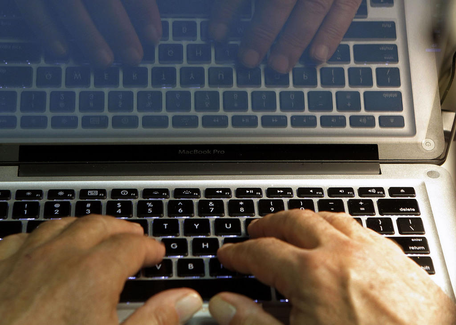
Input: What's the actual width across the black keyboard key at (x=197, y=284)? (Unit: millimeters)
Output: about 83 mm
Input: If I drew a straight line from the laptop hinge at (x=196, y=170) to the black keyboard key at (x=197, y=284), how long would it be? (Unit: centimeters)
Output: about 8.2 cm
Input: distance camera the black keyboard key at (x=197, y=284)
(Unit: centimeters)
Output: about 31.0 cm
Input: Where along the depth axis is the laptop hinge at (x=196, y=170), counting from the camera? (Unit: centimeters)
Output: about 36.0 cm
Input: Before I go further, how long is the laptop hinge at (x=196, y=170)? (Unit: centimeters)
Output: about 23.9 cm
